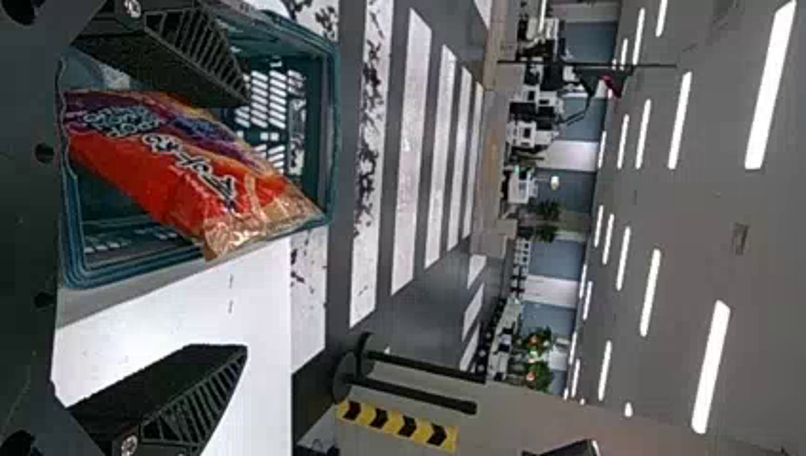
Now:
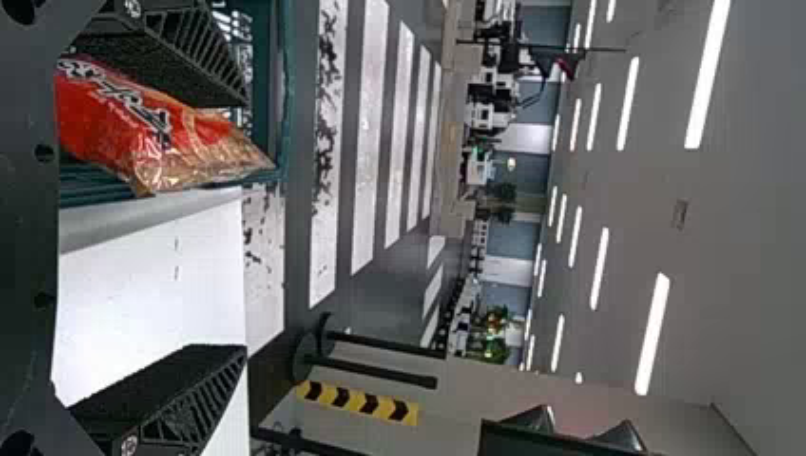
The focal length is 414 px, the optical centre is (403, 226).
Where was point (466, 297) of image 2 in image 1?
[508, 317]
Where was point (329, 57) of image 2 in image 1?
[373, 83]
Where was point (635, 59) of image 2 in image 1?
[688, 75]
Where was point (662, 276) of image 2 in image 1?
[721, 305]
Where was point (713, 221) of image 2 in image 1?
[779, 246]
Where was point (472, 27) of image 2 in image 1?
[514, 47]
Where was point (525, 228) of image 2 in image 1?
[569, 247]
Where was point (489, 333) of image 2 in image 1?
[531, 355]
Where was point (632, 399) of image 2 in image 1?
[688, 438]
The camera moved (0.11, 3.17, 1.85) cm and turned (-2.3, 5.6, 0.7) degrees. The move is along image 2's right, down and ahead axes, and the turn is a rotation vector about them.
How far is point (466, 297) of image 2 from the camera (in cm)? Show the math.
In image 1: (508, 317)
Lens distortion: small
Corrected for the turn = (508, 317) rotated by (2.3, -5.6, -0.7) degrees = (466, 297)
Disparity in x = 466 − 466 = 0 px, too small to triangulate
Depth by eye ≈ 1123.7 cm
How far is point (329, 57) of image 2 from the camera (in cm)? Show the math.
In image 1: (373, 83)
Lens distortion: small
Corrected for the turn = (373, 83) rotated by (2.3, -5.6, -0.7) degrees = (329, 63)
Disparity in y = 63 − 57 = 6 px, too small to triangulate
Depth by eye ≈ 252.2 cm
